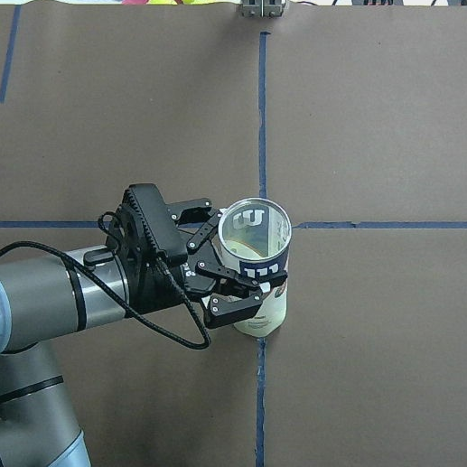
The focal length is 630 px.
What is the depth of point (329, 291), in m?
0.862
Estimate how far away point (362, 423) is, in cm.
79.9
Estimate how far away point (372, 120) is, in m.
0.966
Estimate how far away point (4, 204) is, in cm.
90.2
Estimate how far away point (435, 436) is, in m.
0.793
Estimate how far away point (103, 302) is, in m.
0.576
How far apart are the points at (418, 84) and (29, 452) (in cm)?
76.7
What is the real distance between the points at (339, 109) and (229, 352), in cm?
42.2
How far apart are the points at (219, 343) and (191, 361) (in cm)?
4.4
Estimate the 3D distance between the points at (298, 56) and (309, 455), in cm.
62.3
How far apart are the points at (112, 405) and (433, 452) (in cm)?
40.8
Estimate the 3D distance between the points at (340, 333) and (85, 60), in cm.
59.0
